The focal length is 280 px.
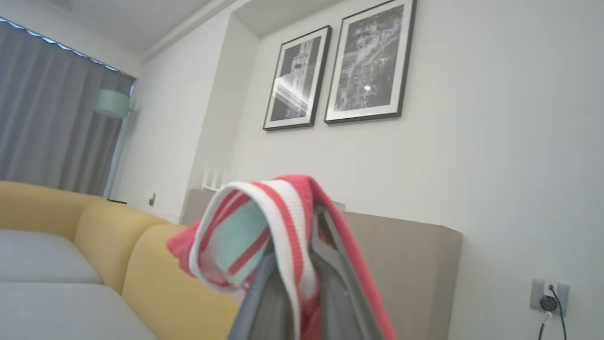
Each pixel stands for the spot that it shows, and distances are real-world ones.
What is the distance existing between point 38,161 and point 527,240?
12.099 ft

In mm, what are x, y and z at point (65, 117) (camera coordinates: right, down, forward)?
(-2383, -527, 2752)

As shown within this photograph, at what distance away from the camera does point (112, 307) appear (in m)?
0.994

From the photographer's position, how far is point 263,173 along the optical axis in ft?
5.259

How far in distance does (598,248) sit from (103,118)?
3770mm

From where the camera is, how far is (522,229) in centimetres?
82.1

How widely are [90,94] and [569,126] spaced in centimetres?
351.9

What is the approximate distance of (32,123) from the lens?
2553 millimetres

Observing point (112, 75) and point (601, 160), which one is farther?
point (112, 75)

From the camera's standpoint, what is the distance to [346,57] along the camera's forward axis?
1475 millimetres

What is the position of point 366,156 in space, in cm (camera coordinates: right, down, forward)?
(28.4, -5.9, 124.0)

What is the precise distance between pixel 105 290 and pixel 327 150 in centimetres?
117.4

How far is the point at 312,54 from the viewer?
5.371 feet

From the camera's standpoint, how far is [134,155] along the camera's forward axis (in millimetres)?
2149

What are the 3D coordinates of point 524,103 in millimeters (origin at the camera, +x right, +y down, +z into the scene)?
(747, -225, 925)

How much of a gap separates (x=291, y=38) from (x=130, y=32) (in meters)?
1.959

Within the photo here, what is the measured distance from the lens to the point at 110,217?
1446 mm

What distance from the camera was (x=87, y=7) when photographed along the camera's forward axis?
252.5cm

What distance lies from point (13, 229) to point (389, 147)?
252.4cm

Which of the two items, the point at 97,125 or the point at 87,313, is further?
the point at 97,125

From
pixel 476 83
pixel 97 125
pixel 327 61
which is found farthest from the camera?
pixel 97 125

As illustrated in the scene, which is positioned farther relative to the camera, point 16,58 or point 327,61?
point 16,58

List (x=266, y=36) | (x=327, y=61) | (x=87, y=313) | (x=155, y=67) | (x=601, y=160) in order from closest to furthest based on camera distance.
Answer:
1. (x=601, y=160)
2. (x=87, y=313)
3. (x=327, y=61)
4. (x=266, y=36)
5. (x=155, y=67)
